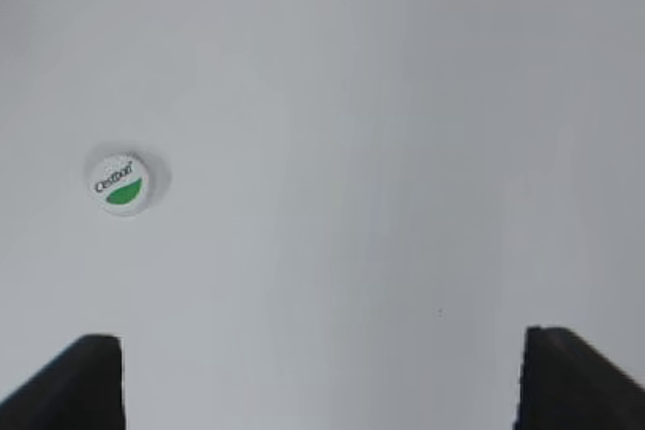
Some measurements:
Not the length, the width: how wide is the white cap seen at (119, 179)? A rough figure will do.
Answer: 3 cm
